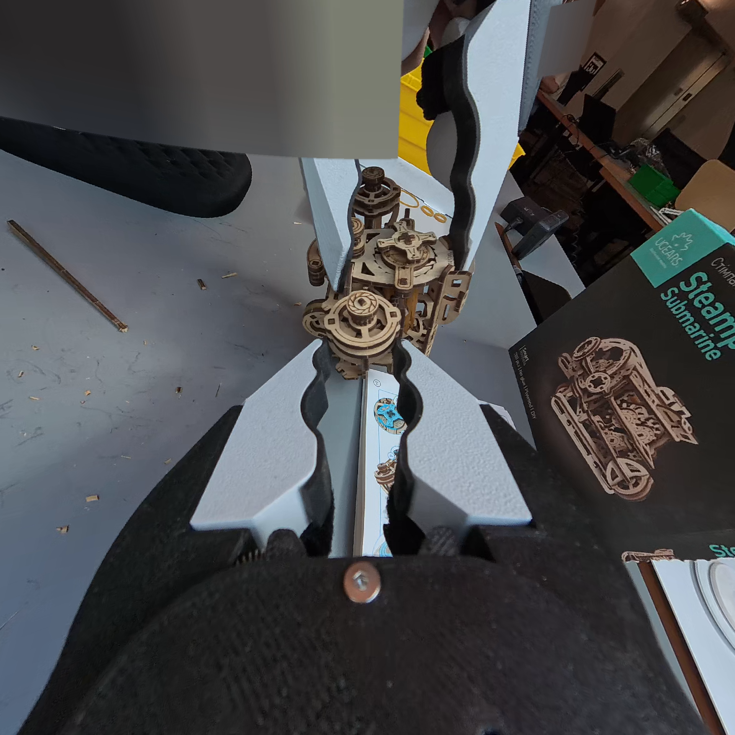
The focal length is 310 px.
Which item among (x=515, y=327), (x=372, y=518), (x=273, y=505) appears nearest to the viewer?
(x=273, y=505)

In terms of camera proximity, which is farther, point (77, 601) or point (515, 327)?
point (515, 327)

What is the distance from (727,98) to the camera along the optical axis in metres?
3.927

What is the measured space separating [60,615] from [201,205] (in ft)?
0.872

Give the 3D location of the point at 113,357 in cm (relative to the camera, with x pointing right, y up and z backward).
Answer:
(-14.5, 0.6, -17.6)

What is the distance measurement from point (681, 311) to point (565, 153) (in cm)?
261.3

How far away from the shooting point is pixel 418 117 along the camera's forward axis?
386 mm

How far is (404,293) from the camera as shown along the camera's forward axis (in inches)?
5.71

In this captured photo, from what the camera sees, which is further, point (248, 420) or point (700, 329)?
point (700, 329)

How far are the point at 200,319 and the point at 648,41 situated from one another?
22.317 feet

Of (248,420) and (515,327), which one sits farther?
(515,327)

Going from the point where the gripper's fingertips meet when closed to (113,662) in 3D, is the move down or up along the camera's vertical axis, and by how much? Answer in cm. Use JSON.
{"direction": "down", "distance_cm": 5.3}

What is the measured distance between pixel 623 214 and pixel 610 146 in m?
0.460

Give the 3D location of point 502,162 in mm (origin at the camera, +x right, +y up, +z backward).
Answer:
(59, 90, -134)

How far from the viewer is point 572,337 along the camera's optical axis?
26.7 cm

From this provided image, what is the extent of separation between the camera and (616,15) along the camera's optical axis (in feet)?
12.660

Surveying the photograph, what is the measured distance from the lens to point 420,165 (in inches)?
17.15

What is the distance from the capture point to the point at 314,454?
0.077m

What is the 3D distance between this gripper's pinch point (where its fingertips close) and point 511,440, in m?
0.088

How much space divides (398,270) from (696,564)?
369mm

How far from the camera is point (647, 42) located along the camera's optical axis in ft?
13.187

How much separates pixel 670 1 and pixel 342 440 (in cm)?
689.1

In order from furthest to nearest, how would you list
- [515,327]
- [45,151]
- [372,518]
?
[515,327] → [45,151] → [372,518]

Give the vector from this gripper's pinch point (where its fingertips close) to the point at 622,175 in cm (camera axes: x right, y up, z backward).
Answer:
(145.3, 107.9, -160.1)

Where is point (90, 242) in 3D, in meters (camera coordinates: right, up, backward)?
(-0.186, 0.084, -0.207)

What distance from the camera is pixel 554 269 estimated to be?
0.526 metres

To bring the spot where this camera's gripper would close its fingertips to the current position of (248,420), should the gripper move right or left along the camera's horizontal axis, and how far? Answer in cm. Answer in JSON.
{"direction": "left", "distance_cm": 3.2}
